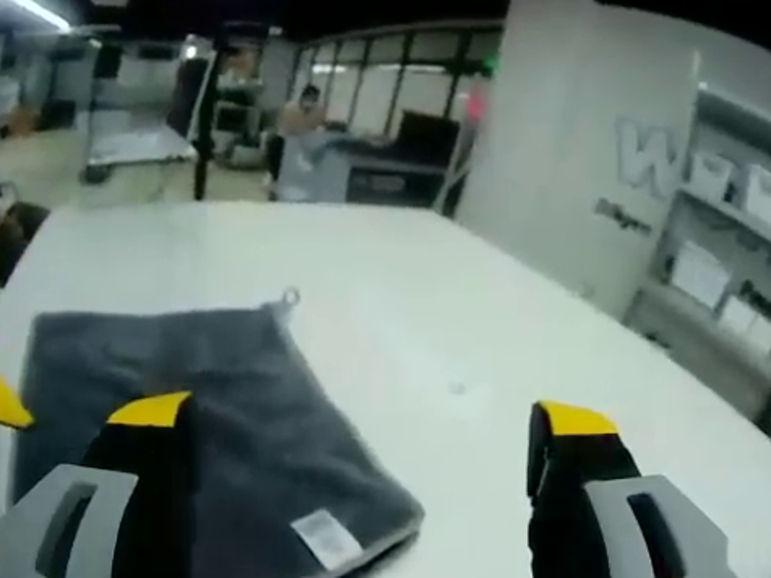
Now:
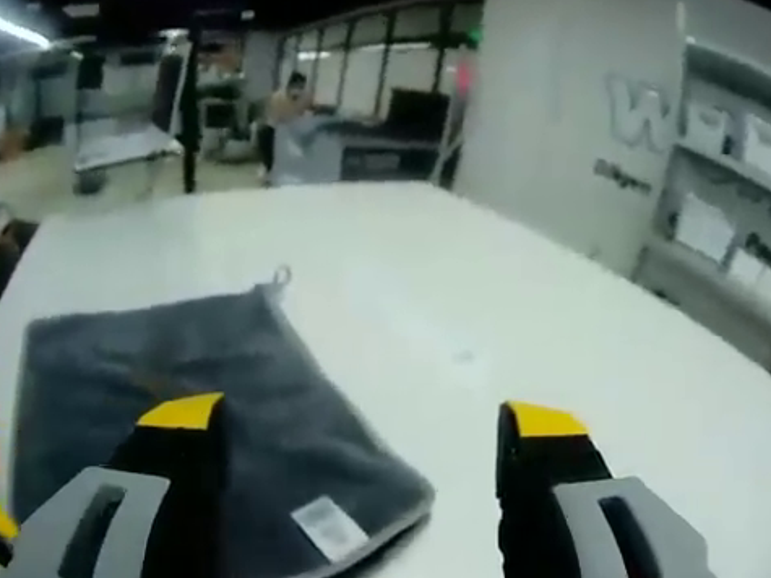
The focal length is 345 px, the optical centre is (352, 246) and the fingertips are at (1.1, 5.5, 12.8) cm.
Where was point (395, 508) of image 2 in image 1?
[387, 524]
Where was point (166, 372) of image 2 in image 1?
[176, 382]
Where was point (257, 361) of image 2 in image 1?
[265, 380]
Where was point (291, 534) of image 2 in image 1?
[290, 542]
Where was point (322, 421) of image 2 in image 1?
[324, 441]
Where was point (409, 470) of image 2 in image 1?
[402, 491]
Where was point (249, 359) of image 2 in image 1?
[257, 377]
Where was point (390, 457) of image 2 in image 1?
[385, 477]
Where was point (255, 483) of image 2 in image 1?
[257, 494]
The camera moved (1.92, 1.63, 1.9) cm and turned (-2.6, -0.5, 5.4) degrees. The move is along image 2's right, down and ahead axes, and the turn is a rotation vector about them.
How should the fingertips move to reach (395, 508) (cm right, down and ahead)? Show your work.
Match in image 1: (387, 524)
Lens distortion: too large to triangulate
Depth by eye ≈ 19.0 cm
Right of the camera ≈ 3.1 cm
Down from the camera ≈ 18.4 cm
Offset = (right, down, depth) - fingertips = (3.1, 18.4, 19.0) - (1.1, 5.5, 12.8) = (2.0, 12.9, 6.2) cm
Between the fingers? no
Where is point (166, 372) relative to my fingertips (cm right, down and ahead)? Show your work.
Match in image 1: (176, 382)
Lens distortion: too large to triangulate
Depth by eye ≈ 28.9 cm
Right of the camera ≈ -18.4 cm
Down from the camera ≈ 12.5 cm
Offset = (right, down, depth) - fingertips = (-18.4, 12.5, 28.9) - (1.1, 5.5, 12.8) = (-19.5, 7.0, 16.1) cm
Between the fingers? no
